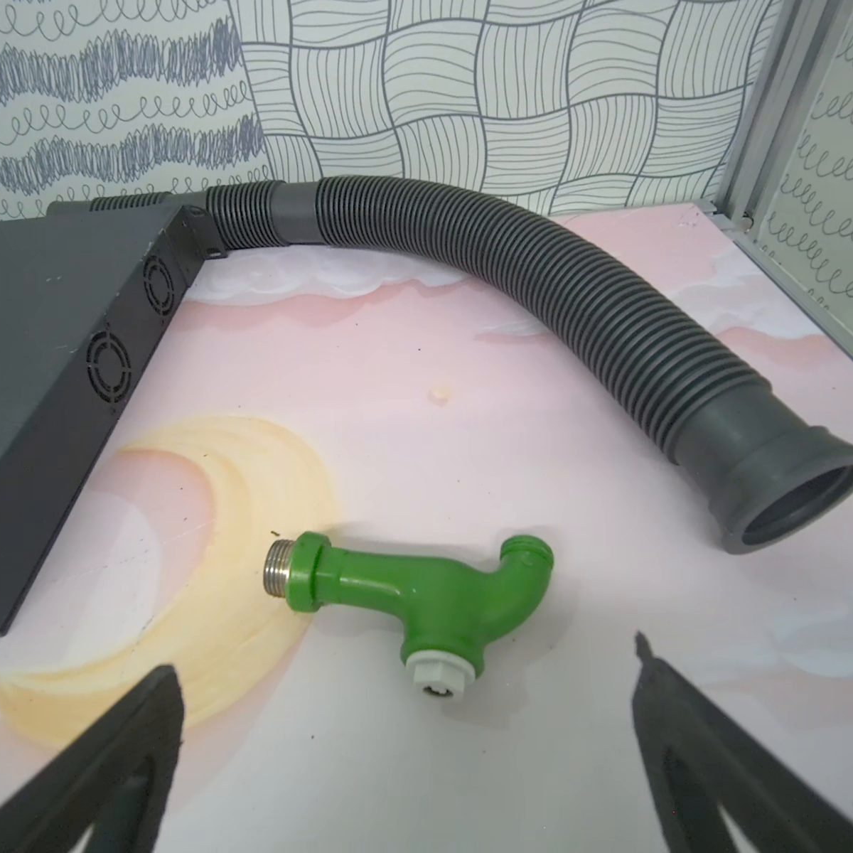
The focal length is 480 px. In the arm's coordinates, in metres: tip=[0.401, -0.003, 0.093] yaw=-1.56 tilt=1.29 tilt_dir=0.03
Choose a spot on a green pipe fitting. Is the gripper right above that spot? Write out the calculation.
Green pipe fitting: pixel (414, 591)
Where the gripper would land: (425, 794)
Offset right in the image ≈ -0.001 m
Offset up in the image ≈ 0.050 m
Image right, in the arm's axes = (cos(yaw), sin(yaw)) = (cos(-1.56), sin(-1.56)) = (0.011, -1.000)
Image up, in the arm's axes = (-sin(yaw), cos(yaw)) = (1.000, 0.011)
Move = offset right * image right + offset up * image up = -0.001 * (0.011, -1.000) + 0.050 * (1.000, 0.011) = (0.050, 0.002) m
New position = tip + move = (0.401, -0.003) + (0.050, 0.002) = (0.451, -0.001) m
Length of the move = sqrt(0.050^2 + 0.002^2) = 0.050 m
Lined up (within 0.02 m)? 0.050 >= 0.02, so no
